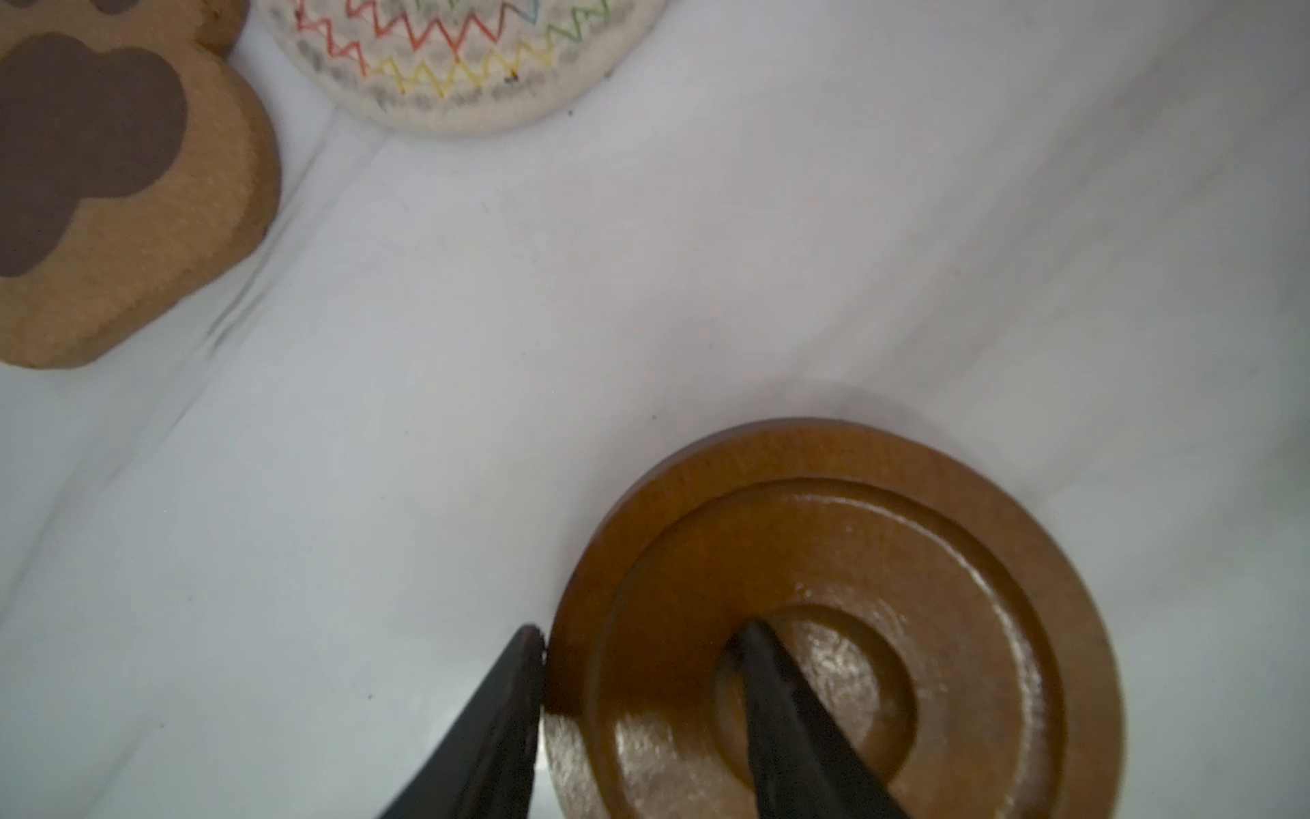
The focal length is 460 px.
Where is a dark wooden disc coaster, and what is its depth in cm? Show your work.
Pixel: (887, 568)
Endpoints: (555, 619), (1100, 619)
Span in the image = 1100 - 555 = 545 px
Physical span ≈ 9.7 cm
Distance = focal length · physical span / span in the image = 460 · 9.7 / 545 = 8.2 cm
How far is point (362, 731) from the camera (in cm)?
11.0
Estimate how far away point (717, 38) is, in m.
0.096
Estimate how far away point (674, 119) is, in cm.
9.8
